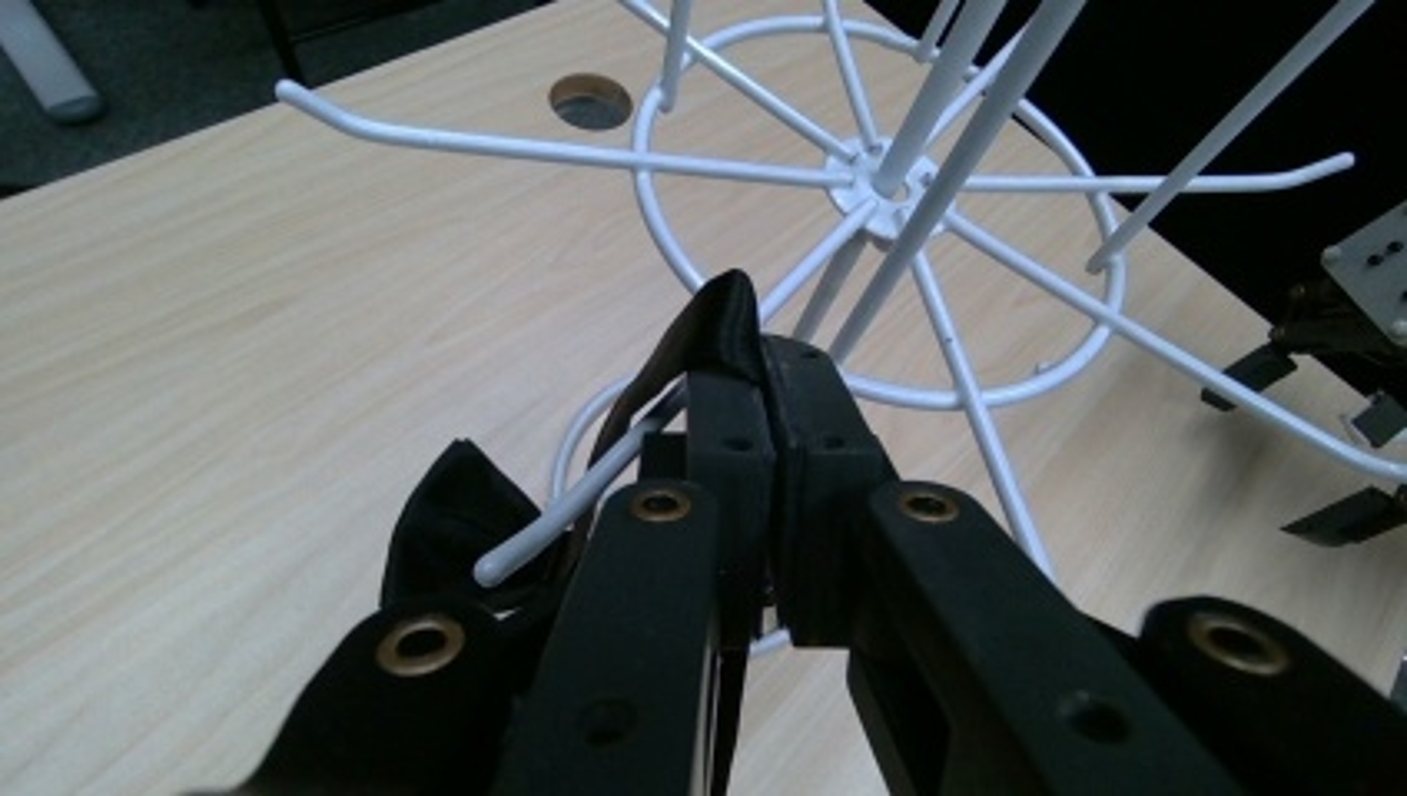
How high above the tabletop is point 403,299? 0.0 inches.
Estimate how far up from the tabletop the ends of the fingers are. 8.1 inches.
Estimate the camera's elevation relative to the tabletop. 11.8 inches.
